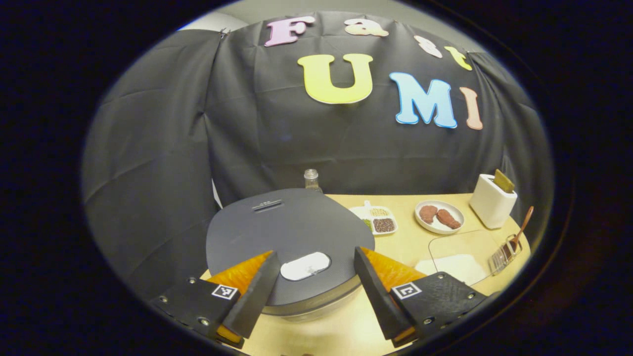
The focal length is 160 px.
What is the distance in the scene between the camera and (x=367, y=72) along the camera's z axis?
1.746ft

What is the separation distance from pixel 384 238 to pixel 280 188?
0.558 m

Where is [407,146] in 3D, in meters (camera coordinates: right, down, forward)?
(0.439, -0.183, 0.646)

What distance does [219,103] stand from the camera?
61.6cm

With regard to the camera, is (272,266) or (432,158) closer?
(272,266)

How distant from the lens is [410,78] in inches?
19.83

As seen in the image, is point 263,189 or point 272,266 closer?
point 272,266

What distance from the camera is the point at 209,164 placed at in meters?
0.657

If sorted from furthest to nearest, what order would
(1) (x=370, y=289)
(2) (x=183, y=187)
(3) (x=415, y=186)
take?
(3) (x=415, y=186), (2) (x=183, y=187), (1) (x=370, y=289)

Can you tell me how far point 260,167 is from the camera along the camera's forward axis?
0.747 meters

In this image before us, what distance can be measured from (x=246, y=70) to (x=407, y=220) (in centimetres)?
106.5

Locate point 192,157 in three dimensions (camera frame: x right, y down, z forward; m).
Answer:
(-0.573, -0.116, 0.565)

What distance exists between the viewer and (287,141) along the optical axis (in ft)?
2.286

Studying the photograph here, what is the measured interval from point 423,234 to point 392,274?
44.1cm

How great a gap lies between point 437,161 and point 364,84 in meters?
0.570

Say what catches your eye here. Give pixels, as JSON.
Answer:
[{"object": "rice cooker", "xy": [289, 238]}]

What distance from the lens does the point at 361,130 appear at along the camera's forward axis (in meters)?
0.653

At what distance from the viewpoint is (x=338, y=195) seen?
76.0cm
